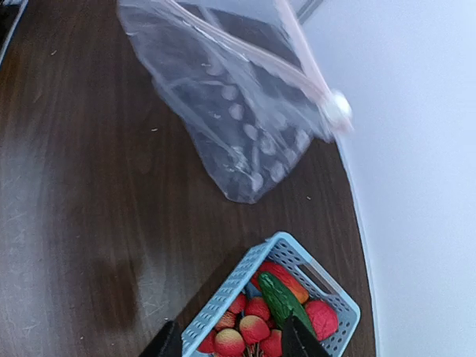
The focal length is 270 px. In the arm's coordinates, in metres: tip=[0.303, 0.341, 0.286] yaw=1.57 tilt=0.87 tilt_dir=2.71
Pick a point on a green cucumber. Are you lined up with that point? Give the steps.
Green cucumber: pixel (282, 303)
Where the gripper would land if lowered straight down: (142, 295)
Gap right in the picture ≈ 0.170 m
Gap up in the picture ≈ -0.011 m
Picture right, in the arm's axes = (cos(yaw), sin(yaw)) = (cos(1.57), sin(1.57)) = (0.001, 1.000)
Picture up, in the arm's axes = (-sin(yaw), cos(yaw)) = (-1.000, 0.001)
Move = gap right · picture right + gap up · picture up = 0.170 · (0.001, 1.000) + (-0.011) · (-1.000, 0.001) = (0.011, 0.170) m
Target = tip + move = (0.303, 0.341) + (0.011, 0.170) = (0.314, 0.511) m
Distance to move = √(0.011² + 0.170²) = 0.170 m
Lined up (within 0.02 m)? 0.170 ≥ 0.02, so no
